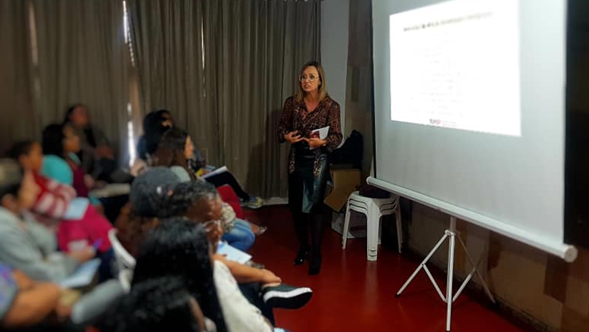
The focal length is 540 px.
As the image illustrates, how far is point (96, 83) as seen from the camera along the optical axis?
1.08 m

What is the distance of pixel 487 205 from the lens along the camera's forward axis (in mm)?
2549

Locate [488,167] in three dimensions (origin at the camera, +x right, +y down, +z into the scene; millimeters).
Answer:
(895, 5, 2509)

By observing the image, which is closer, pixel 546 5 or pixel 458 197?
pixel 546 5

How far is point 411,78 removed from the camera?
296 centimetres

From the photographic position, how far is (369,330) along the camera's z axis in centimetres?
281

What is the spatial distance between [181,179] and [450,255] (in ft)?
6.38

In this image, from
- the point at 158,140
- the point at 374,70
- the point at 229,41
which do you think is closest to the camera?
the point at 158,140

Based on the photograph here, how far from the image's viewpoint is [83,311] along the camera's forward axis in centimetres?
99

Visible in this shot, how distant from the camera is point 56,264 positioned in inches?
38.1

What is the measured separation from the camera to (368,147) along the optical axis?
14.1 ft

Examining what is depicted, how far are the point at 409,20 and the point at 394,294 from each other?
1.61m

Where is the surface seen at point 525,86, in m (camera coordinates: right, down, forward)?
(0.95, -0.33, 2.25)

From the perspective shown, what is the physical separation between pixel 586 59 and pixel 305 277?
6.46 ft

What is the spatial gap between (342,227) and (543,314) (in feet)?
5.90

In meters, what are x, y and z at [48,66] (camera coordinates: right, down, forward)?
(-0.47, -0.19, 1.01)

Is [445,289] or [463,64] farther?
[445,289]

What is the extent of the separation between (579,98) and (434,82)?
65 cm

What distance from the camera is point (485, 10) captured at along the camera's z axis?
7.87 ft

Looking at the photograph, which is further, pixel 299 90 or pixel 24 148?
pixel 299 90

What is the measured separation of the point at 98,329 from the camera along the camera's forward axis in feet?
3.28

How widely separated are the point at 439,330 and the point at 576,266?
74 centimetres

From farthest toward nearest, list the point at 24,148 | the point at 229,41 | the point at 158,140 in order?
the point at 229,41 > the point at 158,140 > the point at 24,148
